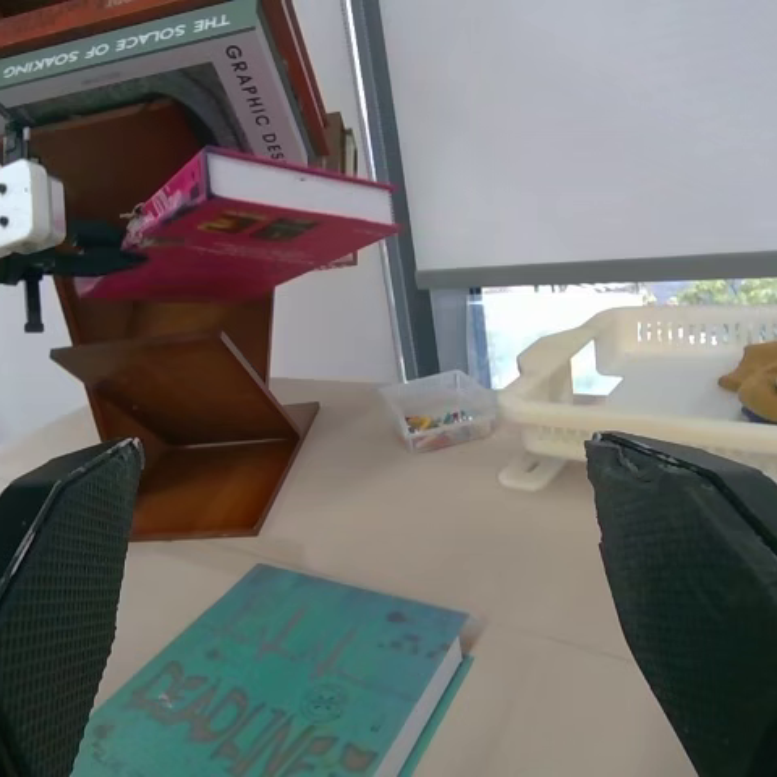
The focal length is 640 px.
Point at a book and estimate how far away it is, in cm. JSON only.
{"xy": [305, 675], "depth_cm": 34.5}
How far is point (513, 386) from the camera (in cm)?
50.2
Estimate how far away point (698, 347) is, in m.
0.574
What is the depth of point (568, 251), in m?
0.857
